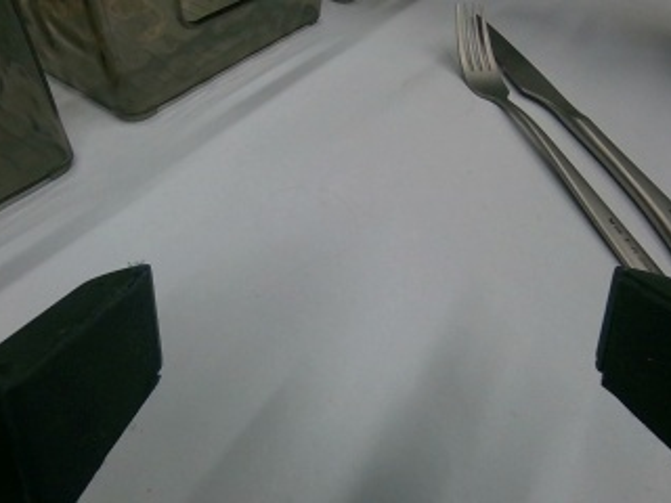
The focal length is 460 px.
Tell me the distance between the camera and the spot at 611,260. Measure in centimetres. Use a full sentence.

From where the picture was taken, the spot at 611,260 is about 18.4 centimeters away.

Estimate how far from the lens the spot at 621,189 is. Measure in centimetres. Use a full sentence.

From the viewpoint of this photo, the spot at 621,189 is 21.1 centimeters away.

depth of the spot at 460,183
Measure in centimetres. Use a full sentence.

The depth at the spot at 460,183 is 20.2 centimeters.

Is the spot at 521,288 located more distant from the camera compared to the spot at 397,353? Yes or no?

Yes.

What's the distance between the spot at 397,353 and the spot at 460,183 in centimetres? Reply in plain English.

Straight-line distance, the spot at 397,353 to the spot at 460,183: 9.1 centimeters.

